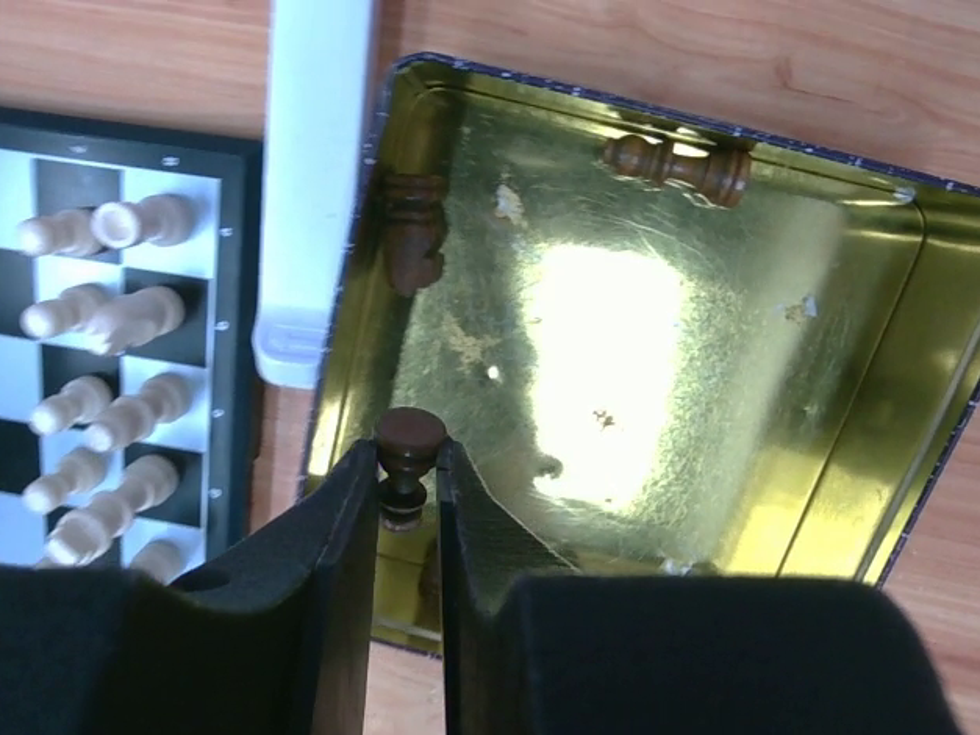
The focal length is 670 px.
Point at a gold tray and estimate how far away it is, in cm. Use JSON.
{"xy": [697, 368], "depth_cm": 22.9}
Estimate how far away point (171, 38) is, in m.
0.220
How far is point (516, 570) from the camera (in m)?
0.078
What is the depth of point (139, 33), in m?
0.220
